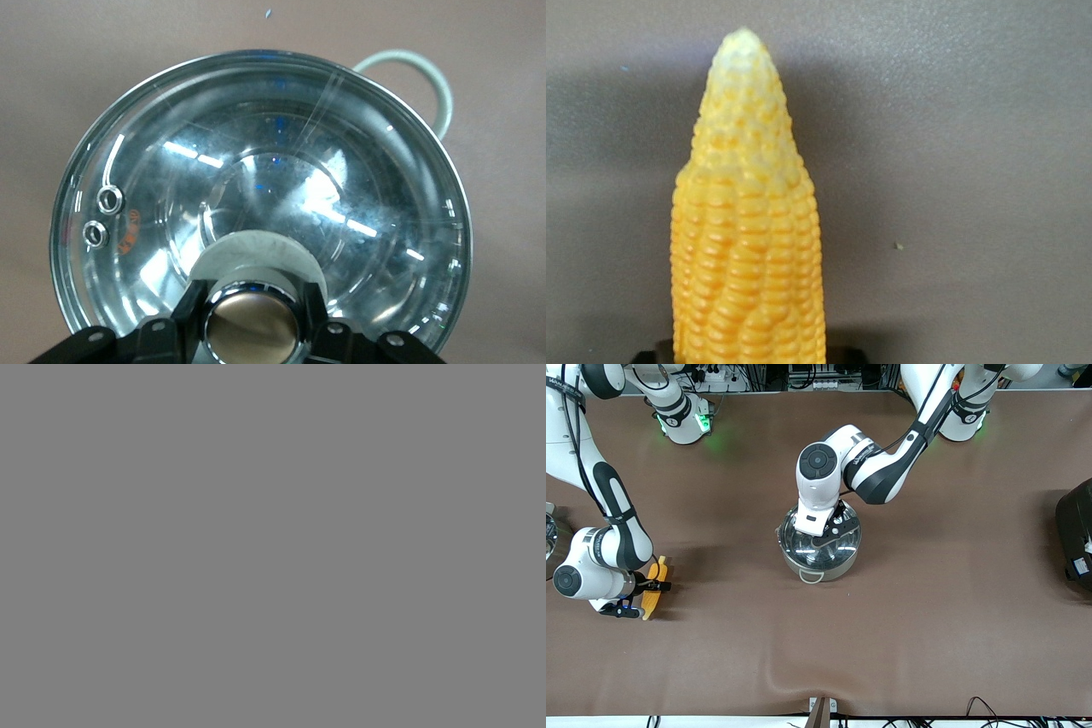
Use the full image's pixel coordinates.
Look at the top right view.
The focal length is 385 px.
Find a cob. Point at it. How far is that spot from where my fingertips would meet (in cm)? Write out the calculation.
Where the fingertips would meet: pixel (751, 360), depth ≈ 16.4 cm
Cob: pixel (747, 280), depth ≈ 10.4 cm
Forward = object depth - fingertip depth = 10.4 - 16.4 = -6.0 cm
Right of the fingertips ≈ 0.3 cm
Down from the fingertips ≈ -4.4 cm
Distance = √(forward² + right² + down²) = √((-6.0)² + 0.3² + (-4.4)²) = 7.4 cm
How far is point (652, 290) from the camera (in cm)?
14.4
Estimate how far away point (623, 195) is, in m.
0.133
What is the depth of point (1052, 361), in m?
0.146
